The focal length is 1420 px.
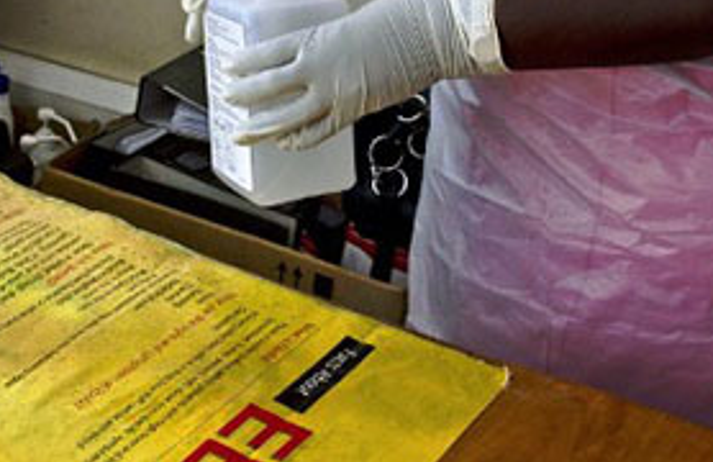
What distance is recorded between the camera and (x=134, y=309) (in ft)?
3.11

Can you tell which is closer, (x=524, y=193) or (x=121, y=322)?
(x=121, y=322)

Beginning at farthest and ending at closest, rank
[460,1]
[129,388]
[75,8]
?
[75,8], [460,1], [129,388]

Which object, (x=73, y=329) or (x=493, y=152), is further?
(x=493, y=152)

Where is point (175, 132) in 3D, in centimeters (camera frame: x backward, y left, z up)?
(-208, 27, 15)

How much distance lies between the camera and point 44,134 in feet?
8.27

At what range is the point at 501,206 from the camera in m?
1.16

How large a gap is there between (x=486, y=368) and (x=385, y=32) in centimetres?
25

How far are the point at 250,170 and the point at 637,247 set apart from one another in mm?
301

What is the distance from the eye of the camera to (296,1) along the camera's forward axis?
963 millimetres

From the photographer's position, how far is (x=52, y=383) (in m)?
0.86

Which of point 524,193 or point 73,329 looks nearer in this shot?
point 73,329

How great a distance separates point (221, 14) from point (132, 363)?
0.83 feet

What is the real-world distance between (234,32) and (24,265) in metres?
0.22

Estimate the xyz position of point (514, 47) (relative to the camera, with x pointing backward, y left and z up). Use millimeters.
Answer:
(-1000, -109, 128)

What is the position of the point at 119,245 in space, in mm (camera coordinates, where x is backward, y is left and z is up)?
(-1025, 172, -10)

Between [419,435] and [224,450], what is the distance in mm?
116

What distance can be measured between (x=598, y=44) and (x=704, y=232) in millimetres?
189

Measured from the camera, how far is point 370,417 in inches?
34.0

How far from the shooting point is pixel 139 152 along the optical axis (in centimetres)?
207

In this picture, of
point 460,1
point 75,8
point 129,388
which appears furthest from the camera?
point 75,8

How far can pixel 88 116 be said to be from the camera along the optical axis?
2687mm

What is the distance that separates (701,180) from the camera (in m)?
1.06
